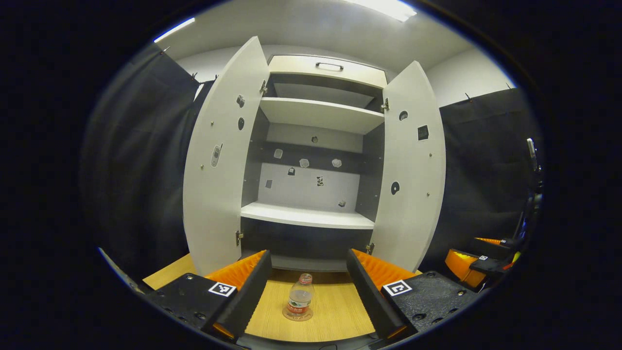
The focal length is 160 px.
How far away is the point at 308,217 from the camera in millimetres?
524

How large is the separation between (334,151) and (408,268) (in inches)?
25.37

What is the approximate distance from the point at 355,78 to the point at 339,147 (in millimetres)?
389

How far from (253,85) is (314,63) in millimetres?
298

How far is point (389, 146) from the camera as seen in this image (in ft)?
1.47

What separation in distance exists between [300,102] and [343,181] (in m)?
0.46

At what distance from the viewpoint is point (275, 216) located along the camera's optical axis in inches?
18.72

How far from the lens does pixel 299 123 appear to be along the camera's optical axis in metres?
0.73

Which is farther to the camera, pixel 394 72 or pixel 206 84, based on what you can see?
pixel 206 84

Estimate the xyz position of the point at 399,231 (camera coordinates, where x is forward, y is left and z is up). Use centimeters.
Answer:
(32.9, -22.9, -15.7)

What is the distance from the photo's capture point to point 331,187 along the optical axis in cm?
74.6

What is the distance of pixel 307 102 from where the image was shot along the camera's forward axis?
0.50 meters

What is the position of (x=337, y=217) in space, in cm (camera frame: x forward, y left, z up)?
(57.0, -10.7, -17.4)

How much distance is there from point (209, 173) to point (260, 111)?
1.357ft

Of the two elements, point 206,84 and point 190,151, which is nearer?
point 190,151

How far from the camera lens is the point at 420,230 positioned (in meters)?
0.26

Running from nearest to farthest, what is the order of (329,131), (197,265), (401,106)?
(197,265) → (401,106) → (329,131)

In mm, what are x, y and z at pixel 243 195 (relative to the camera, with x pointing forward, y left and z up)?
(514, 238, -71)

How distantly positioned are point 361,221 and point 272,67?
76.3 centimetres

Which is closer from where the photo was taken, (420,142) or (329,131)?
(420,142)

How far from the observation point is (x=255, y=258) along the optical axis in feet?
0.40

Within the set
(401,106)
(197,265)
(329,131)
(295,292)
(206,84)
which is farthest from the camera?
(206,84)

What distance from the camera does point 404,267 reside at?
0.26m
